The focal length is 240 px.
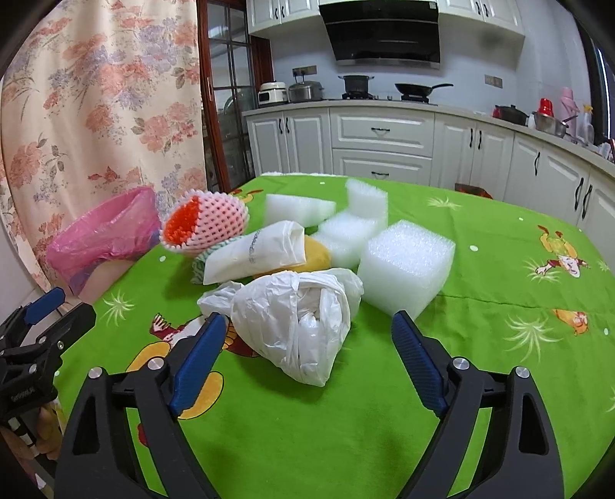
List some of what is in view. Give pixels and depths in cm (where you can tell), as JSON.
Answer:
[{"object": "white paper wrap", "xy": [254, 251], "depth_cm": 18.1}, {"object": "green cartoon tablecloth", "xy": [481, 346], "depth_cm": 14.3}, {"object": "crumpled white plastic bag", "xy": [296, 319], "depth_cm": 13.6}, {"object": "pink-and-orange foam fruit net", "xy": [204, 225]}]

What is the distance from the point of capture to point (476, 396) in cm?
5.0

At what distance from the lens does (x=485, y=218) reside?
0.991ft

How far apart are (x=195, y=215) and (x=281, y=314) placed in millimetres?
145

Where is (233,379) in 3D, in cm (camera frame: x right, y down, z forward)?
(-5.6, 9.3, 15.2)

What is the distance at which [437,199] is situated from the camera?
365 mm

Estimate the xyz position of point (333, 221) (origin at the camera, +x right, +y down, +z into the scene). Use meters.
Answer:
(0.026, -0.035, 0.254)

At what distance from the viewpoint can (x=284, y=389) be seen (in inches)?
5.68

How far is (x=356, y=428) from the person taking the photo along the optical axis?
0.116 m

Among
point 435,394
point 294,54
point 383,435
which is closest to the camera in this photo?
point 435,394

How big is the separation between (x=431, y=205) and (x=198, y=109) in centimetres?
73.2

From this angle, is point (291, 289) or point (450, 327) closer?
point (291, 289)

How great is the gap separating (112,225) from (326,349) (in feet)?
1.030

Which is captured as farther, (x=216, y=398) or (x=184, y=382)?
(x=216, y=398)

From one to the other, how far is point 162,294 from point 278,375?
0.173 meters

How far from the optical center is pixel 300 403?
13.5 cm

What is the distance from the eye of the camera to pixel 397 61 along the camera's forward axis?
140.5 cm

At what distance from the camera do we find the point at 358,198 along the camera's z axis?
0.248 metres
